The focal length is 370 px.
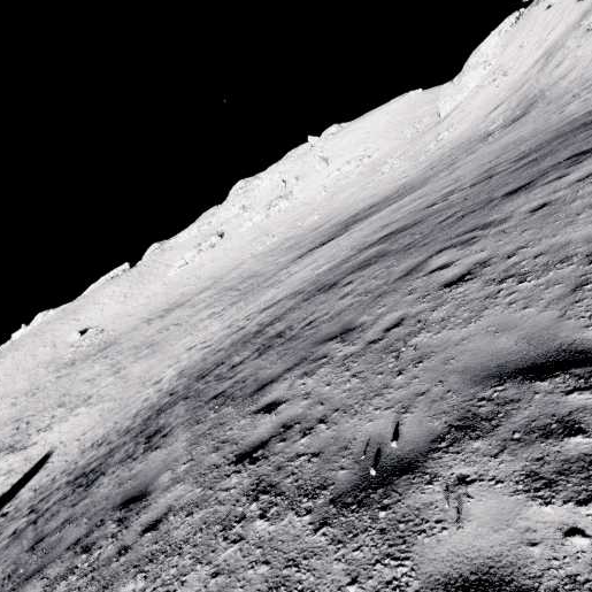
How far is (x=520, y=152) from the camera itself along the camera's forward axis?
15.3m

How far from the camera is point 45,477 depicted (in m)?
23.5

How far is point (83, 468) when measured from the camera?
14.7 meters

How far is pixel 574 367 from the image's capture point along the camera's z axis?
2.96 meters

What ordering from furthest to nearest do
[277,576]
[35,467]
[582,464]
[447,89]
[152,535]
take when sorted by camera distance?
[447,89]
[35,467]
[152,535]
[277,576]
[582,464]

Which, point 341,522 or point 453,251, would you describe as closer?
point 341,522

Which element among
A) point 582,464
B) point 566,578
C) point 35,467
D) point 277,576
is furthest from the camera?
point 35,467

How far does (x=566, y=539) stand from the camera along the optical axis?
2.00 metres

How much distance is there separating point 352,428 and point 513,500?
1838mm

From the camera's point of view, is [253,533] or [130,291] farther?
[130,291]

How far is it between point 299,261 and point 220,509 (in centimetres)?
2507

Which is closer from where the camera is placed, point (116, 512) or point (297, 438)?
point (297, 438)

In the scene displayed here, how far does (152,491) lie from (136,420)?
1163 centimetres

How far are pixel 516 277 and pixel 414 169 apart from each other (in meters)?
41.8

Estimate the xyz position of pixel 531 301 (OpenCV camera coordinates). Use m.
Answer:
(2.74, 0.05, 4.20)

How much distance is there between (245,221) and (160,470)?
68.6 meters

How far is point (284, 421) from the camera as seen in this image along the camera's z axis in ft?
16.8

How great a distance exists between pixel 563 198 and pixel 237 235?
65.2 metres

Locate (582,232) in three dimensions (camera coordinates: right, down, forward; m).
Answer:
(4.03, -0.91, 5.00)

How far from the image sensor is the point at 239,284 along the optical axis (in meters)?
40.8

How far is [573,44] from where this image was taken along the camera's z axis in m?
31.3

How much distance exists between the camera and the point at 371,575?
2416mm

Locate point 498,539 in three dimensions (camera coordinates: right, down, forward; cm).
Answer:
(116, 138, 218)
